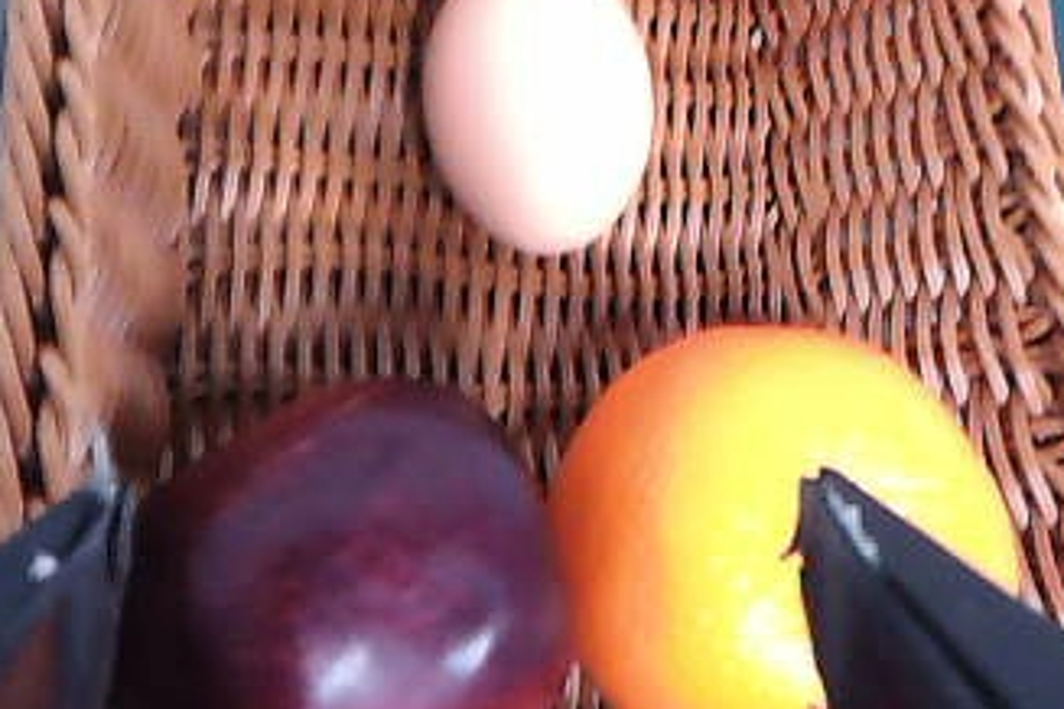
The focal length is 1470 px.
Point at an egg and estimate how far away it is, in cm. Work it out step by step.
Position in the image: (535, 66)
Edges: (424, 102), (652, 102)
Span in pixels = 652 - 424 = 228 px
Physical span ≈ 4.3 cm
Depth = focal length · physical span / span in pixels = 1470 · 4.3 / 228 = 27.7 cm
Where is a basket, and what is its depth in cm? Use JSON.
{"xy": [229, 232], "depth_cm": 27.5}
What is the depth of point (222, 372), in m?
0.264
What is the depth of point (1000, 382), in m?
0.278
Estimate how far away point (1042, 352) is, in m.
0.276
